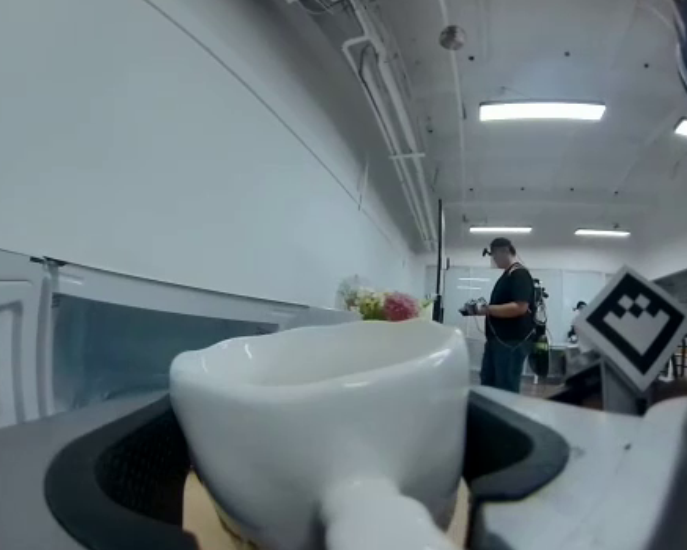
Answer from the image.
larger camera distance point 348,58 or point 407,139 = Point 407,139
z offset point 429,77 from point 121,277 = 2.06 m
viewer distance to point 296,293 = 1.61 m
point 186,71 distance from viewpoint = 0.74 m
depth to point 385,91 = 1.76 m
